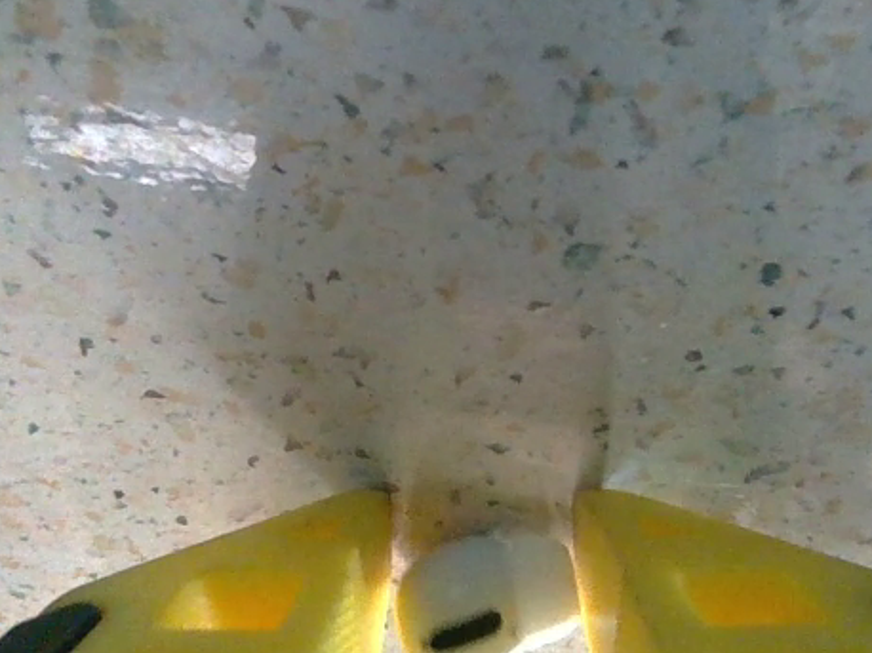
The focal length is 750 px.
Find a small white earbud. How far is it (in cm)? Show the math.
Position in the image: (490, 598)
Opposite edges: (395, 613), (577, 613)
Apparent span = 577 - 395 = 182 px
Actual span ≈ 2.2 cm
Depth = focal length · actual span / apparent span = 750 · 2.2 / 182 = 9.1 cm
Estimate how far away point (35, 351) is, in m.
0.080
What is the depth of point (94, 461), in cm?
8.9
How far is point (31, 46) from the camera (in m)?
0.061
